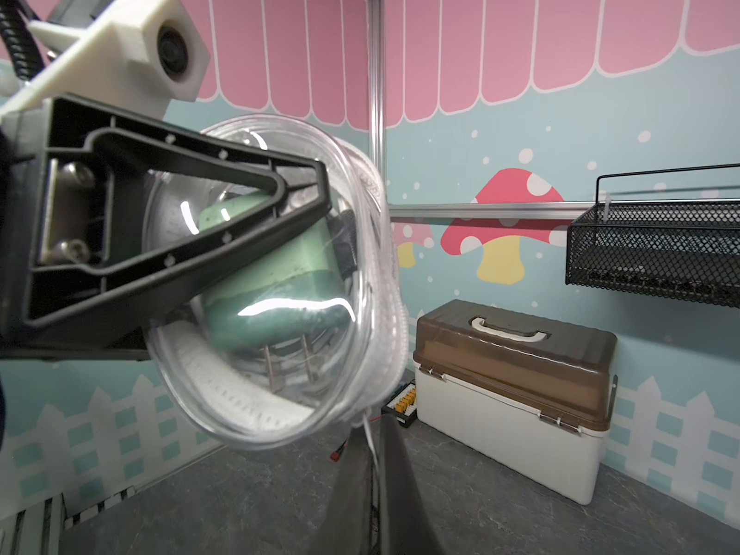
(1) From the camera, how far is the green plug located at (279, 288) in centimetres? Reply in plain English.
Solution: The depth of the green plug located at (279, 288) is 9 centimeters.
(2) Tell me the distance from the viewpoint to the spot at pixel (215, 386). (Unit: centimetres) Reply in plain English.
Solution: From the look of it, the spot at pixel (215, 386) is 10 centimeters from the camera.
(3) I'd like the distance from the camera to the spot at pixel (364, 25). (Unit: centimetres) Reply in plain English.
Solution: The camera depth at the spot at pixel (364, 25) is 81 centimeters.
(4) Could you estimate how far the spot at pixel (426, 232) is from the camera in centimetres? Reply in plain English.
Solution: The photo places the spot at pixel (426, 232) at a depth of 83 centimeters.
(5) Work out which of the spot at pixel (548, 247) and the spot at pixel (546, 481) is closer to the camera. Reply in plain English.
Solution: Looking at the spot at pixel (548, 247) and the spot at pixel (546, 481), the camera sits closer to the spot at pixel (546, 481).
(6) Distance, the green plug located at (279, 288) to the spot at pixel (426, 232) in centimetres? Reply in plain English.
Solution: The Euclidean distance from the green plug located at (279, 288) to the spot at pixel (426, 232) measures 77 centimeters.
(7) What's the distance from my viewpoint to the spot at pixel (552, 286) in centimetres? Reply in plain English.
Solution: The spot at pixel (552, 286) lies at roughly 62 centimeters from the camera.
